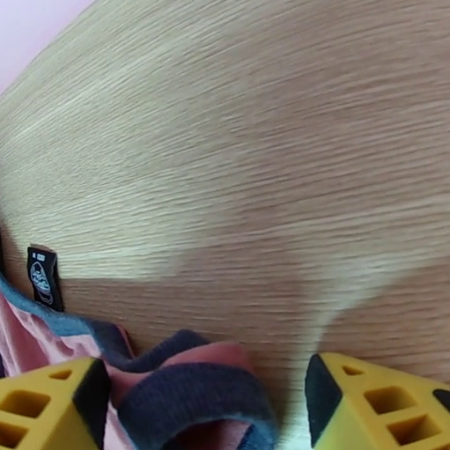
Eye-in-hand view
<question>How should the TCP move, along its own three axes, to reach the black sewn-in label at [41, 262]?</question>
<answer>Left by 9.1 cm, down by 3.7 cm, forward by 9.3 cm.</answer>
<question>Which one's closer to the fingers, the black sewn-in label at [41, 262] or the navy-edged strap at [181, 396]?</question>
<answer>The navy-edged strap.</answer>
